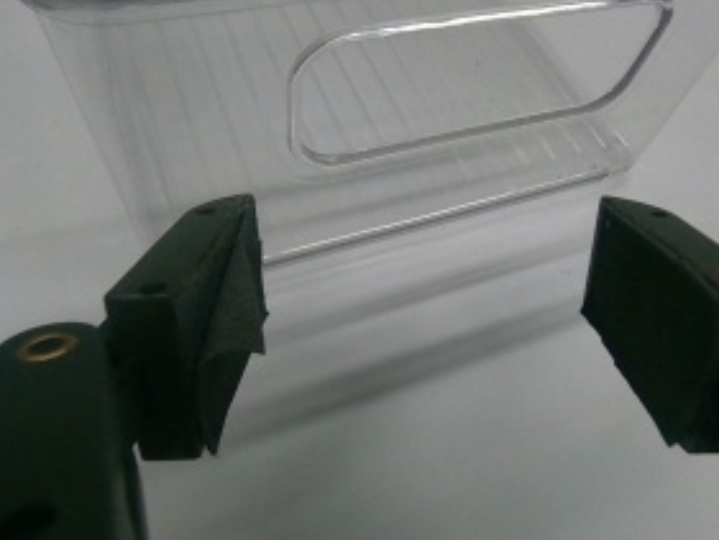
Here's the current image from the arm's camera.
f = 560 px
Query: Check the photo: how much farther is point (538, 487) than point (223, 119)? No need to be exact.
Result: Approx. 28 mm.
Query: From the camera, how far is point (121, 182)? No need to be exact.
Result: Approx. 110 mm.
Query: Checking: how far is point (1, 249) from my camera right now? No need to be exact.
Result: Approx. 148 mm.
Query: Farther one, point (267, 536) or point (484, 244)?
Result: Point (484, 244).
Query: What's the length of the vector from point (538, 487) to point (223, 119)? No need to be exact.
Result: Approx. 108 mm.
